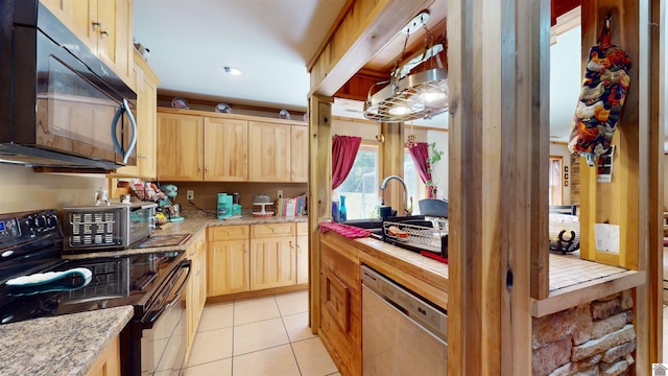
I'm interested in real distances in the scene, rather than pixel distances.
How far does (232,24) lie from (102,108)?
110 centimetres

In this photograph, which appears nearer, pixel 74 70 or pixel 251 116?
pixel 74 70

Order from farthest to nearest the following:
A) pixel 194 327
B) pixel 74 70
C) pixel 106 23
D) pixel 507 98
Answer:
pixel 194 327
pixel 106 23
pixel 74 70
pixel 507 98

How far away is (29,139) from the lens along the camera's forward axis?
2.31 ft

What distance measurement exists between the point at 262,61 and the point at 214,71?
0.57 metres

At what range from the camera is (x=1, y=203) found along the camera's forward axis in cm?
117

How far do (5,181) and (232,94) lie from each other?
2.22 m

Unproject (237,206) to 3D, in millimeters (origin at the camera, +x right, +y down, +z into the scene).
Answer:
(-1258, 238, 3287)

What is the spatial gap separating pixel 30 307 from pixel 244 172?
2.46 meters

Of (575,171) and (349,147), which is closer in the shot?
(349,147)

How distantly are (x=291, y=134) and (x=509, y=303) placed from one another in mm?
3086

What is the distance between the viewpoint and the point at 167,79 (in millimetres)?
2688

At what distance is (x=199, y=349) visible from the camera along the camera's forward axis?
80.0 inches

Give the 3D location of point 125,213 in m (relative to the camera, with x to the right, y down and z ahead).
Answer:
(-1.31, 0.16, 1.59)

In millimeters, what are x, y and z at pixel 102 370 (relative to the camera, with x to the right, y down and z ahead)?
(-689, 543, 751)

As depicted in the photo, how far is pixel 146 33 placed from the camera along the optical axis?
1.86m

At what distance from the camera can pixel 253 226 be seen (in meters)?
2.95

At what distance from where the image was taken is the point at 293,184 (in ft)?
12.3

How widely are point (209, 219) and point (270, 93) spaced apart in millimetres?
1705

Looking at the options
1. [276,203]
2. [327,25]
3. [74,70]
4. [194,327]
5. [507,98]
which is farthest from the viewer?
[276,203]

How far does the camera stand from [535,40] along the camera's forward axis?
72 centimetres

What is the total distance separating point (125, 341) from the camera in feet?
2.86

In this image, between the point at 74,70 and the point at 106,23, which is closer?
the point at 74,70
